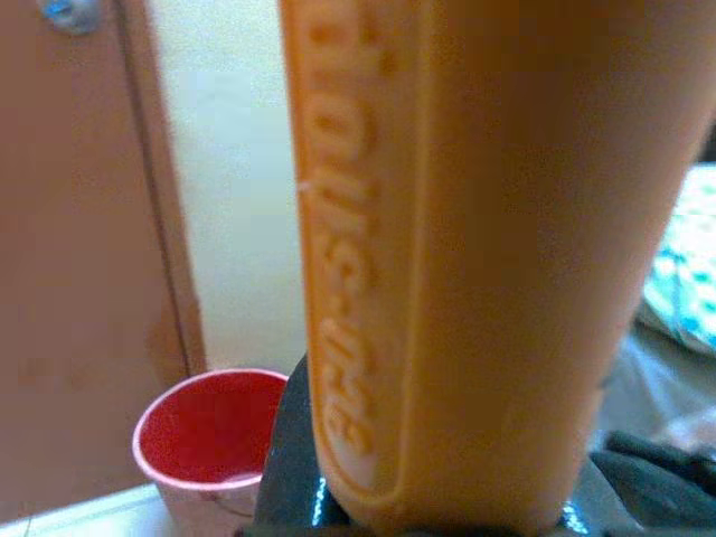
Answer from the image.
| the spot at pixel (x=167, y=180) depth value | 69.0cm. |
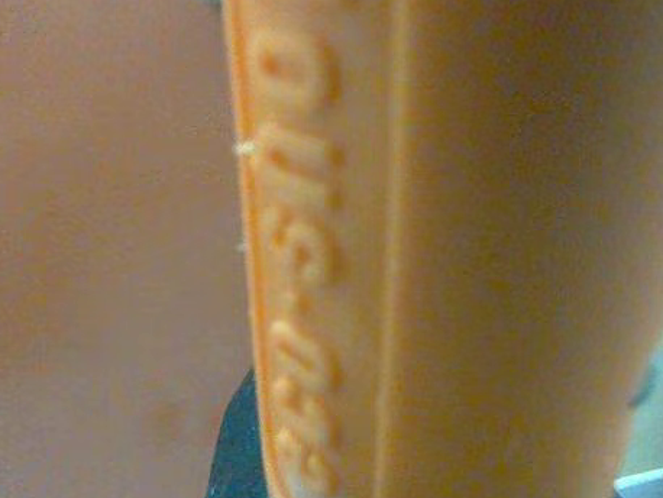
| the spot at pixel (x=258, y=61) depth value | 5.1cm. |
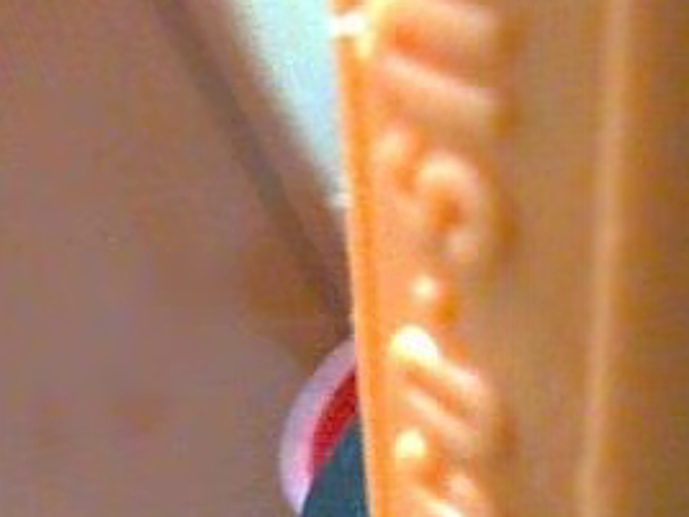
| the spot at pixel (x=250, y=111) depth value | 79.2cm. |
